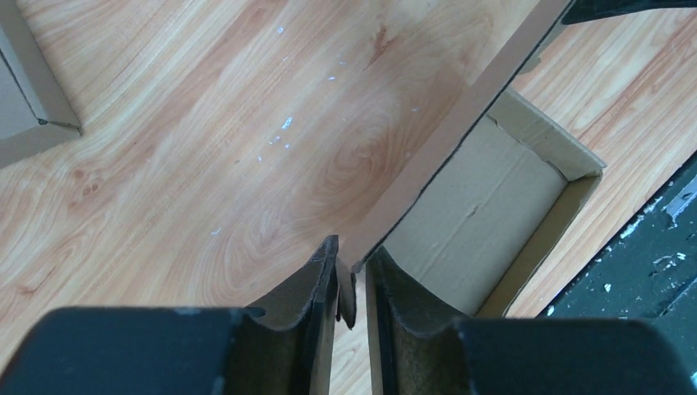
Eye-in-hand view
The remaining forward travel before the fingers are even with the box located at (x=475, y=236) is 5 cm.
